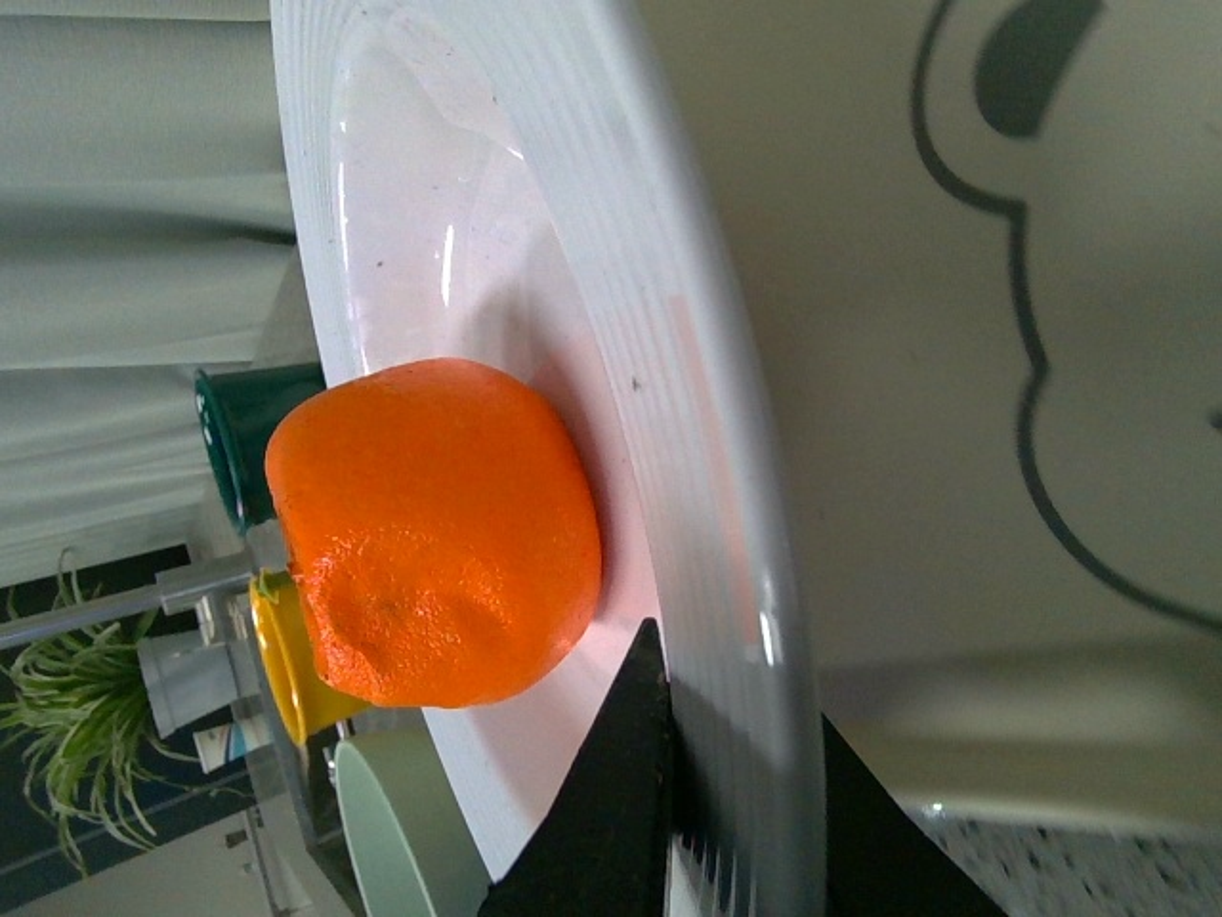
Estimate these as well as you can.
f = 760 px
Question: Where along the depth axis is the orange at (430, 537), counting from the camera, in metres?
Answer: From where the picture was taken, the orange at (430, 537) is about 0.13 m away.

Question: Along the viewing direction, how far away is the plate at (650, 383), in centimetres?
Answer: The plate at (650, 383) is at a depth of 7 cm.

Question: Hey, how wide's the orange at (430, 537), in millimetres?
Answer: The orange at (430, 537) measures 54 mm across.

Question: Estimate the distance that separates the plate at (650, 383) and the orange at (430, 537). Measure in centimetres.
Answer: The straight-line distance between the plate at (650, 383) and the orange at (430, 537) is 7 cm.

